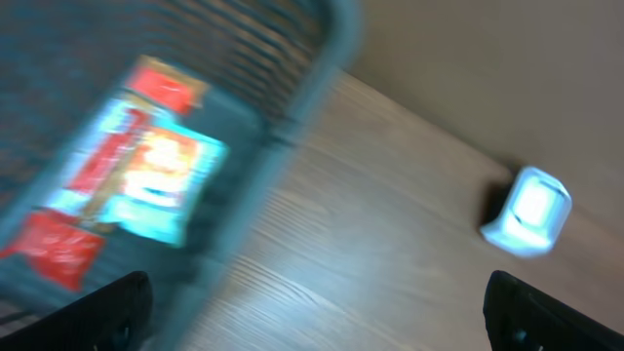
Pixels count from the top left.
The left/right displacement of the pale green packet relative to the tool tip is 0.160 m left.
The pale green packet sits 0.312 m from the camera.
